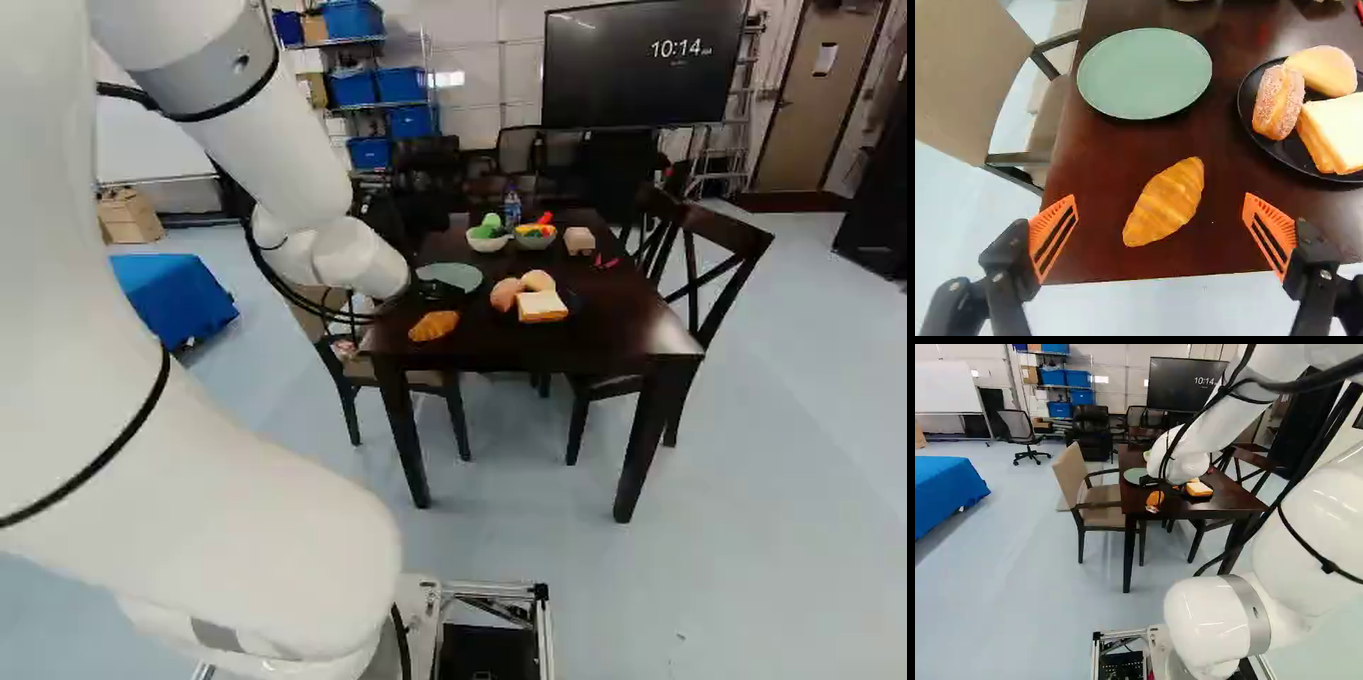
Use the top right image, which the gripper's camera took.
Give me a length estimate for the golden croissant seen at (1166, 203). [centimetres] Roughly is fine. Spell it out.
twelve centimetres
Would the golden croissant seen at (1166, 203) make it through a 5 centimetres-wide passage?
no
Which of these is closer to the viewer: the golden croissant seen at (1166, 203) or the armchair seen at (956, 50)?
the golden croissant
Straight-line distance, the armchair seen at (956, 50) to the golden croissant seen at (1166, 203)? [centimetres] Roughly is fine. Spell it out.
fifty-eight centimetres
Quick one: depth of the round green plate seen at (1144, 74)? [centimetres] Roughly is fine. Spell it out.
forty-one centimetres
